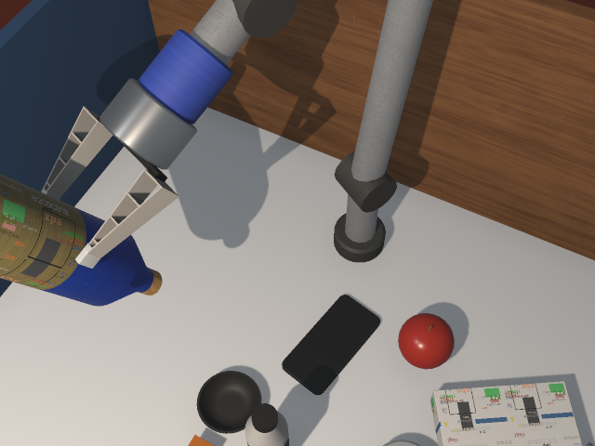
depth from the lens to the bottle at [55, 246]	67.9 cm
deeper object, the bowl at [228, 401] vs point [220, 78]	the bowl at [228, 401]
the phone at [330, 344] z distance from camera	103.8 cm
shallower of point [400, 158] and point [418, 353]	point [418, 353]
